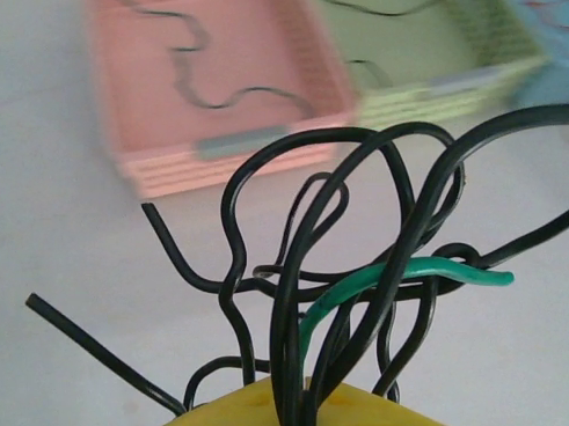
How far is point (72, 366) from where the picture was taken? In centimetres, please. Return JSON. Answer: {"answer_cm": 36.1}
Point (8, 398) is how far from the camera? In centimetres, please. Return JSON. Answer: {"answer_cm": 34.7}
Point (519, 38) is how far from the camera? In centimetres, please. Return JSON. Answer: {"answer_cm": 47.1}
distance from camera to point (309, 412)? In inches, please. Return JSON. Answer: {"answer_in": 2.7}
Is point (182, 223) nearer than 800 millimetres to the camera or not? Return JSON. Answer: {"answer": true}
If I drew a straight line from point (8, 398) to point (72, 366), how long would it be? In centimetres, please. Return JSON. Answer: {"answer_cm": 5.0}
